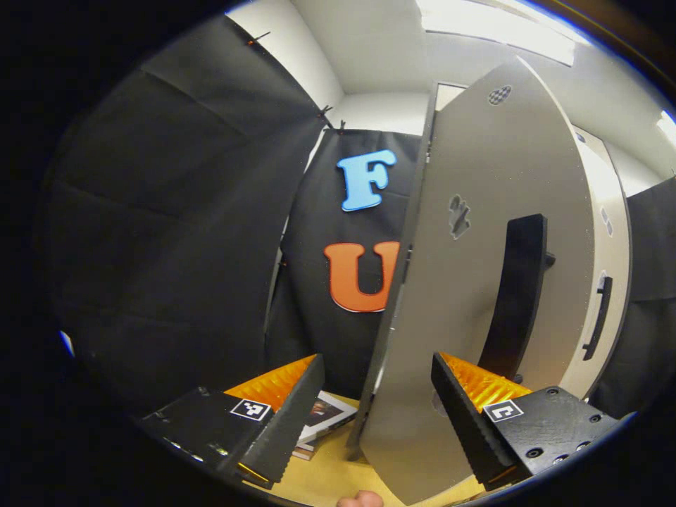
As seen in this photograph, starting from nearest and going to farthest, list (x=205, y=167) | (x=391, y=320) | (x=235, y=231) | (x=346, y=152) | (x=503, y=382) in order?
(x=503, y=382), (x=391, y=320), (x=205, y=167), (x=235, y=231), (x=346, y=152)

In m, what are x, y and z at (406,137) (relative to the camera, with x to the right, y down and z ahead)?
(0.323, -0.682, 0.978)

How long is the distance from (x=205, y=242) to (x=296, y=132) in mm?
659

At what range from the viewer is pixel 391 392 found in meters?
0.238

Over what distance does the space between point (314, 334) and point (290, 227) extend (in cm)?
51.2

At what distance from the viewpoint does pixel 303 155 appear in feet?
3.160

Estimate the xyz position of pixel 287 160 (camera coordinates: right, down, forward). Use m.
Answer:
(-0.230, -0.446, 0.873)

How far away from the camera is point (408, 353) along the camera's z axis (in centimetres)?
23.4

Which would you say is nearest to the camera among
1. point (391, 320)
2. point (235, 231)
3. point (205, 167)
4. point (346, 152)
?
point (391, 320)

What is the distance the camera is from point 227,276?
70.3 cm

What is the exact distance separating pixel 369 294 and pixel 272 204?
21.68 inches

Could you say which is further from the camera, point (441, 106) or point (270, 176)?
point (270, 176)

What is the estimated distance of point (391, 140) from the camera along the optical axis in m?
0.993

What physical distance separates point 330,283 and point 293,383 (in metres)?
0.775

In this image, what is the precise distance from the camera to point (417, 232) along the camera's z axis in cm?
29.2

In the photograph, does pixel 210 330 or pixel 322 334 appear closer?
pixel 210 330

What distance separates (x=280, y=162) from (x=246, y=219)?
12.15 inches

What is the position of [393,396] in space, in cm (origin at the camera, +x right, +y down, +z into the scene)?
(6.2, 21.1, 22.9)

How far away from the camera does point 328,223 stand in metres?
0.947

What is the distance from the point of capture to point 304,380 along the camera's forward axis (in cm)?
10.4

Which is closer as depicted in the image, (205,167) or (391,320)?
(391,320)

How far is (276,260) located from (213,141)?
1.949 feet

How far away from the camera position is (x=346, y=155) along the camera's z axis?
1037 mm
